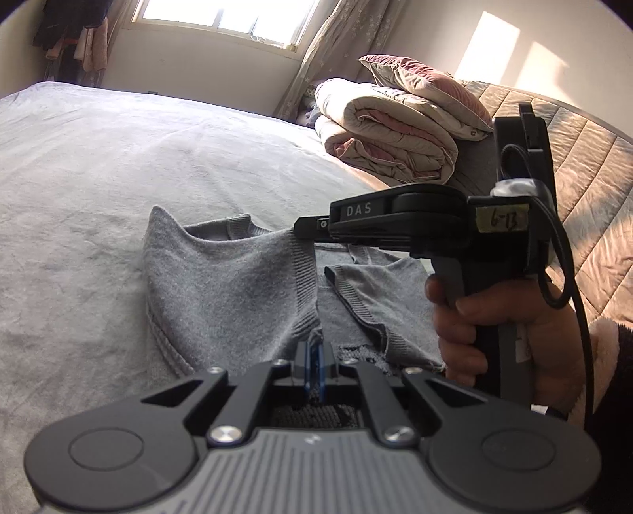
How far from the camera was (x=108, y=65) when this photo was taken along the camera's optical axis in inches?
55.47

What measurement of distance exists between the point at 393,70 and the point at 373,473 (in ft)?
4.509

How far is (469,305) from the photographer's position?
0.472ft

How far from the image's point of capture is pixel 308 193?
0.537 meters

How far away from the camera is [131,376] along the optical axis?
0.511ft

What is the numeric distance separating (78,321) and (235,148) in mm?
570

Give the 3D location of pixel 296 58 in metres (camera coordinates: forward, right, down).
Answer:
(1.852, -0.125, -1.733)

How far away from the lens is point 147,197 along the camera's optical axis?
325 millimetres

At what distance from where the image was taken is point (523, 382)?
0.131m

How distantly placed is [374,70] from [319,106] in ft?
1.135

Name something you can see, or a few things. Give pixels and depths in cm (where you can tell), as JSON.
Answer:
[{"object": "dark patterned panel", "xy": [356, 352]}, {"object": "soft grey knitted sweater", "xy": [237, 285], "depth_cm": 21.5}]

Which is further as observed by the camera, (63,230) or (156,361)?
(63,230)

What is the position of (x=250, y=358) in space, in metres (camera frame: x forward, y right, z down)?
(0.185, -0.040, 0.052)

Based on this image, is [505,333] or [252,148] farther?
[252,148]

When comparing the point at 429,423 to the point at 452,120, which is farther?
the point at 452,120

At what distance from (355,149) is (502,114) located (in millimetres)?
727

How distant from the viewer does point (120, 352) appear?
16.4cm

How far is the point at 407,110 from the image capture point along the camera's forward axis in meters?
0.868
